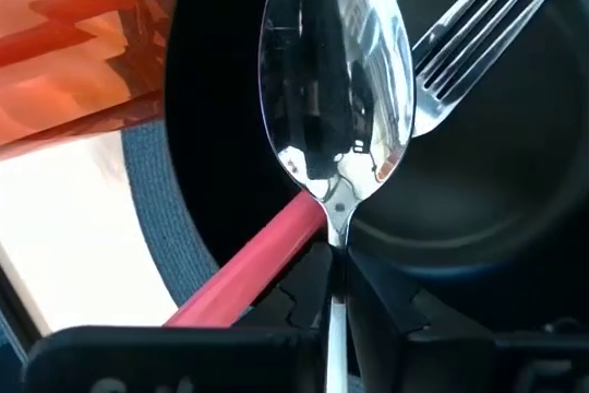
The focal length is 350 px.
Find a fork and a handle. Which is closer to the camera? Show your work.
Fork: pixel (440, 93), depth ≈ 14.1 cm
Handle: pixel (221, 299), depth ≈ 9.3 cm
Compare the depths: 9.3 < 14.1
Closer to the camera: handle
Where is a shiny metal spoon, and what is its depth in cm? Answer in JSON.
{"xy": [336, 61], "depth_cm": 9.5}
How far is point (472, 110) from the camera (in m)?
0.141
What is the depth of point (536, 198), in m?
0.140
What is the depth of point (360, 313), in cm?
8.1
